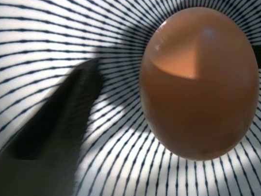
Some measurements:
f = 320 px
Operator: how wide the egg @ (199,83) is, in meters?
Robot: Roughly 0.040 meters.
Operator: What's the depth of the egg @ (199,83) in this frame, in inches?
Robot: Roughly 3.8 inches.
